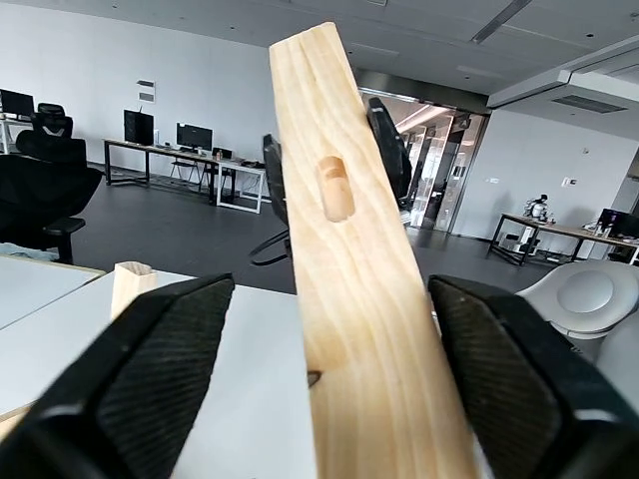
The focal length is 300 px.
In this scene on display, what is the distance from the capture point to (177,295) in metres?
0.071

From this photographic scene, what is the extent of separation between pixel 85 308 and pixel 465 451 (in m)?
0.709

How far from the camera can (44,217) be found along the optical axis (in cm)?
135.8

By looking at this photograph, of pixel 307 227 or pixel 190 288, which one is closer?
pixel 190 288

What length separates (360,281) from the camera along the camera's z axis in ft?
0.305

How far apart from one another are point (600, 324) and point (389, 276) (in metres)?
0.250

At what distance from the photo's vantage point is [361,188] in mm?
106

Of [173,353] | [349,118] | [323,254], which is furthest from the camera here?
[349,118]

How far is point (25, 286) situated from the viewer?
0.611 metres

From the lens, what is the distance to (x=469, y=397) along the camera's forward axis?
77 mm

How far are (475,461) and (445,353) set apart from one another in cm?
2.5

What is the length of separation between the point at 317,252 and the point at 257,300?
2.122 feet

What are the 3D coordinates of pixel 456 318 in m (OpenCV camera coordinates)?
(0.035, 0.015, 0.082)

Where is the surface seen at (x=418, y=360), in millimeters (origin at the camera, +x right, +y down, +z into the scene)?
(24, 26, 79)

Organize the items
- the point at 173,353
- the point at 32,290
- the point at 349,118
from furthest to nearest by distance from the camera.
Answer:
the point at 32,290 → the point at 349,118 → the point at 173,353

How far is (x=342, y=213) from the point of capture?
104 mm

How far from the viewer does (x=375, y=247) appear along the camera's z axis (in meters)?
0.097

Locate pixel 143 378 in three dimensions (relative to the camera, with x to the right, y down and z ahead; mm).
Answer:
(-36, 23, 60)

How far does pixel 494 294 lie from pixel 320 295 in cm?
4.7

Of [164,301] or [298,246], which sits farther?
[298,246]

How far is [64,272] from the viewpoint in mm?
685

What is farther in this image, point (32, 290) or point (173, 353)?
point (32, 290)

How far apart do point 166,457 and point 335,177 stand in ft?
0.308
